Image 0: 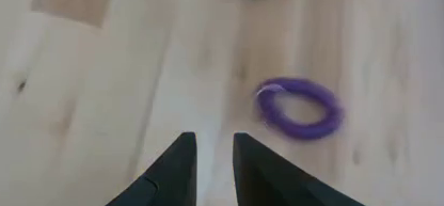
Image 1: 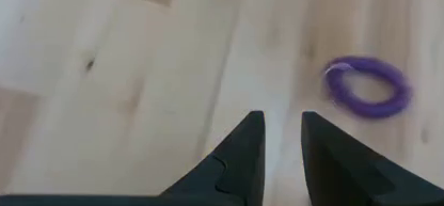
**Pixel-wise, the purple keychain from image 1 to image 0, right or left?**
left

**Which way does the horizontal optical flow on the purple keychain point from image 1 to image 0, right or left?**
left

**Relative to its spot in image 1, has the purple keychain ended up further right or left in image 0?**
left

